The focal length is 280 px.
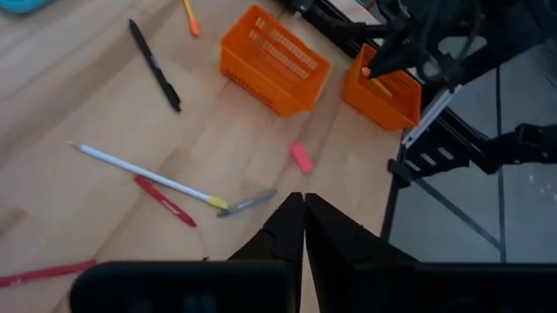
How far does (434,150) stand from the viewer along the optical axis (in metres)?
0.673

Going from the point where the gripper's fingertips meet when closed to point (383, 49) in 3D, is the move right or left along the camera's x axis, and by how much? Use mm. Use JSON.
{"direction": "right", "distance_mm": 147}

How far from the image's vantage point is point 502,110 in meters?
2.800

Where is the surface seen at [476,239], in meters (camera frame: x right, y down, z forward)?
(1.386, 0.570, 1.970)

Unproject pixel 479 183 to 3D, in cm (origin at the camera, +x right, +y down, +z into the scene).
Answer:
(158.8, 20.0, 222.9)

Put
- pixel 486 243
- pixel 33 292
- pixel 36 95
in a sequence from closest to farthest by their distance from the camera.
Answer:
pixel 33 292 → pixel 36 95 → pixel 486 243

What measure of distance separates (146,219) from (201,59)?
0.782 feet

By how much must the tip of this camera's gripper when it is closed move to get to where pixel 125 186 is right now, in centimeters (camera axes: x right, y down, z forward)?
(-18.1, 1.2, 20.1)

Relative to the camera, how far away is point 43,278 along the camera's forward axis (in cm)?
25.3

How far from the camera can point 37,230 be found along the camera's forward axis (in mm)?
263

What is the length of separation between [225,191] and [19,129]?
222 mm

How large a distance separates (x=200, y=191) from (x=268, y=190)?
93 mm

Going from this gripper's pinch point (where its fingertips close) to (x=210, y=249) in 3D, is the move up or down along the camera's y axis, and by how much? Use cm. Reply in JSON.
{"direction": "down", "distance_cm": 8.7}

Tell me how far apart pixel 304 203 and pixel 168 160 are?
0.944ft

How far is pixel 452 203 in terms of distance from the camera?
1.975 m

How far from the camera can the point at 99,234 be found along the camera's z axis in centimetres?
28.4

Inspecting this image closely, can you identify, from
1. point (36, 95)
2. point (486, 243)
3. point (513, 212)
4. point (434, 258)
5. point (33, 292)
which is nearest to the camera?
point (33, 292)

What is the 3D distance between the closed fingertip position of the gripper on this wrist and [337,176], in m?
0.362

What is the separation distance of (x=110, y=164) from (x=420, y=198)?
1.897 meters

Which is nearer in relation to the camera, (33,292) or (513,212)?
(33,292)

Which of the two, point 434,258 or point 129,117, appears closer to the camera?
point 129,117

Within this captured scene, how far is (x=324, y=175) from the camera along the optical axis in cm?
44.8

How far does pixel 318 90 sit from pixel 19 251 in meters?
0.386

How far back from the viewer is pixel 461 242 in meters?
1.880

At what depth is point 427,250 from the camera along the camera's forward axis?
1.696 m

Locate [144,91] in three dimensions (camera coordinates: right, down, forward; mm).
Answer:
(-173, -85, 356)
